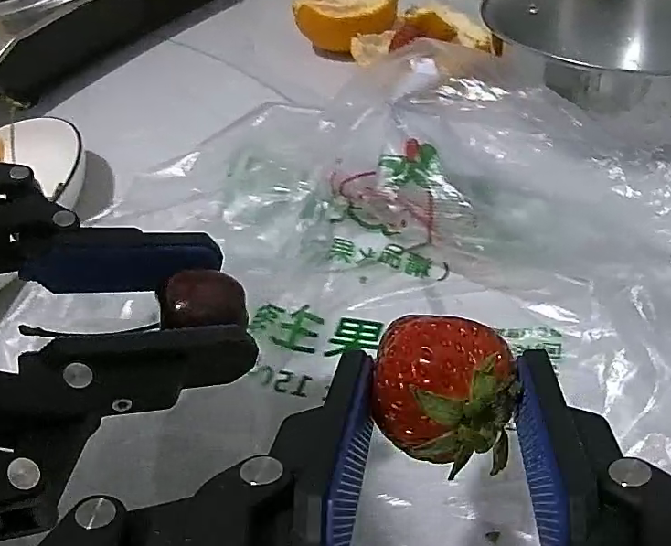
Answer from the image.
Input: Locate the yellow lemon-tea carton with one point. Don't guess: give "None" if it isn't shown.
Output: None
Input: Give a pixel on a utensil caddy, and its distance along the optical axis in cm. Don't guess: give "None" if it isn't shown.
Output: None
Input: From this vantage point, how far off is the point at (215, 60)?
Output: 46.8 cm.
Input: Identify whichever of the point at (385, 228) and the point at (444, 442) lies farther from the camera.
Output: The point at (385, 228).
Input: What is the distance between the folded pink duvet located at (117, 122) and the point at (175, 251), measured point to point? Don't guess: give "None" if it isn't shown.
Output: None
